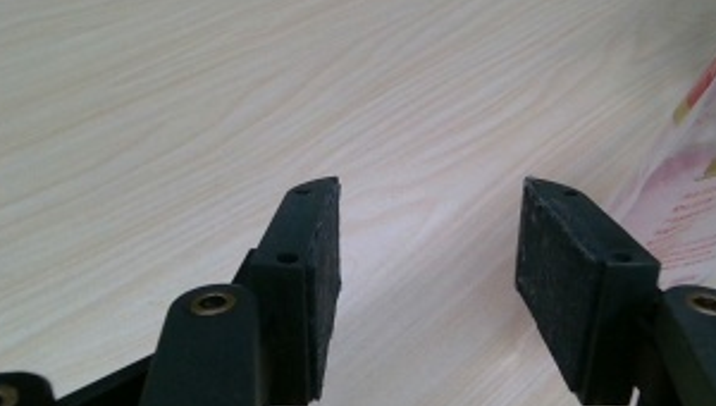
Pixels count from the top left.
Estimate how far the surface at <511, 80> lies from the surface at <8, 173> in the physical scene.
roughly 0.298 m
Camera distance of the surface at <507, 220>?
roughly 0.271 m
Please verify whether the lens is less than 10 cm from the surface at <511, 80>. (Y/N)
N
